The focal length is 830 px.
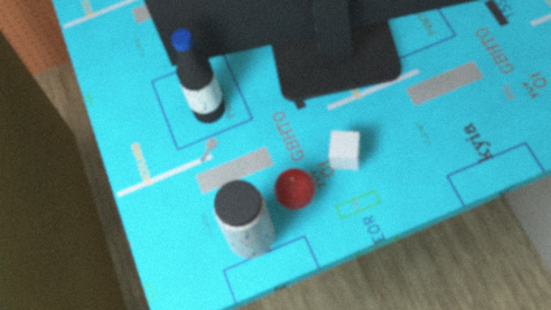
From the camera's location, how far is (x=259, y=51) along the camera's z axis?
1539 mm

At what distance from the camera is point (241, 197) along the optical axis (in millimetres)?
1249

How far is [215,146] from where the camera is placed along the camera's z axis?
1.457 m

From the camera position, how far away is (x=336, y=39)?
56.12 inches

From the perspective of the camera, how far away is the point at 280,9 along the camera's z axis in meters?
1.368

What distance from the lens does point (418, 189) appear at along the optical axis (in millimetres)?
1379

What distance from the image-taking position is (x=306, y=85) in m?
1.482
